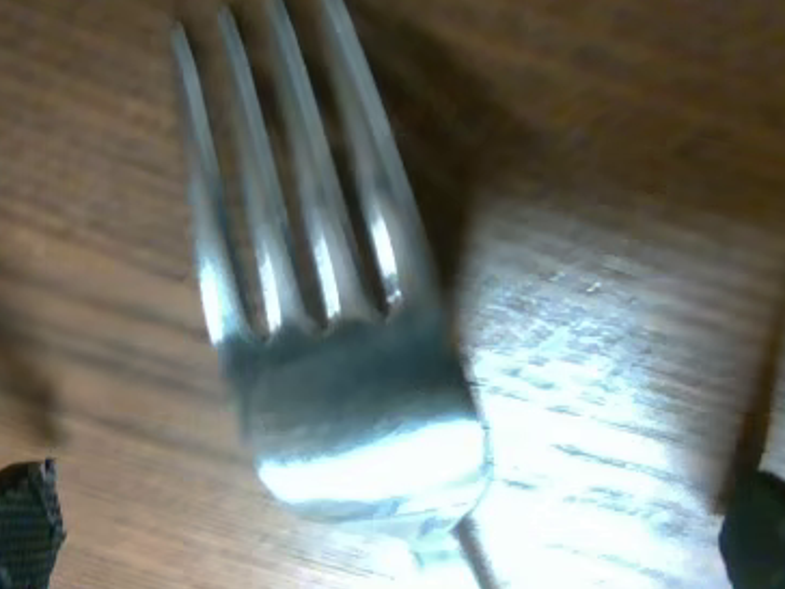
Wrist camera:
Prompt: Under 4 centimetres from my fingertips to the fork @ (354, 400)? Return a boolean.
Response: true

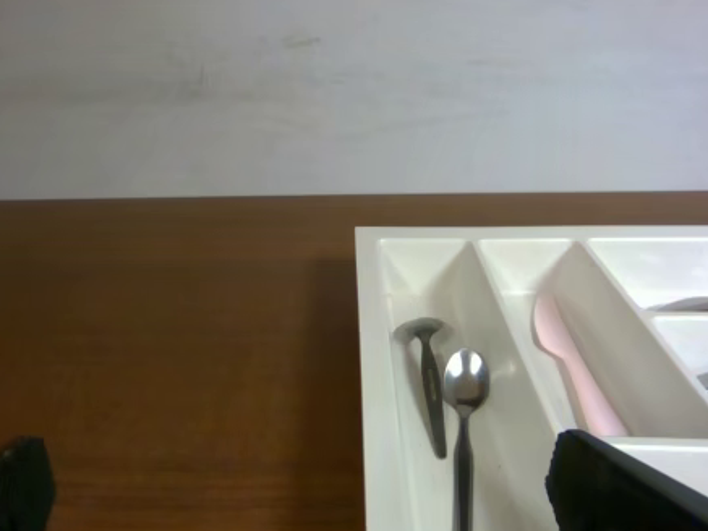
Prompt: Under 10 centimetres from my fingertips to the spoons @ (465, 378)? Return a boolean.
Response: false

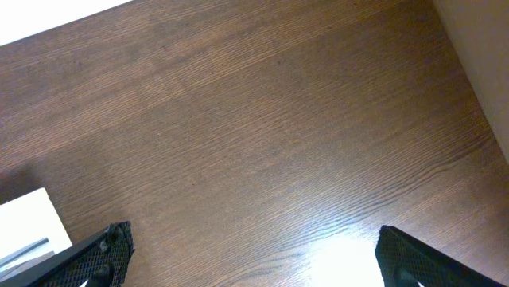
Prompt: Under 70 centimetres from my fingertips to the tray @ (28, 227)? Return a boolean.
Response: true

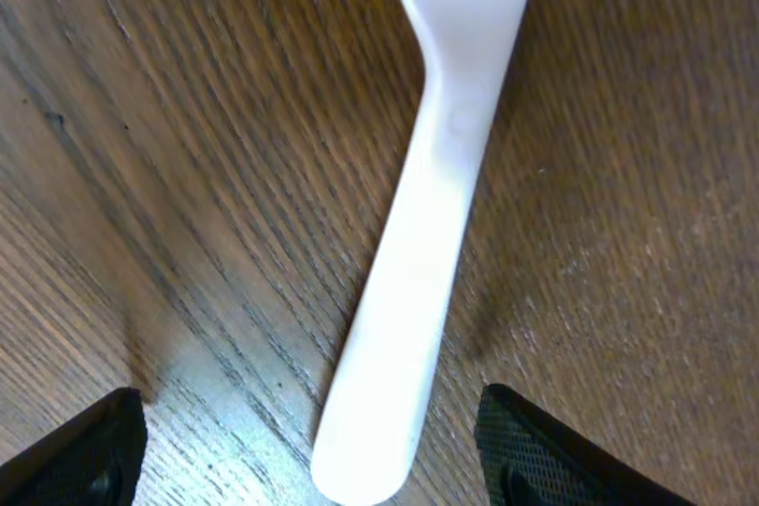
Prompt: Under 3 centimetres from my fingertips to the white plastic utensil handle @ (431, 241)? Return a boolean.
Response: false

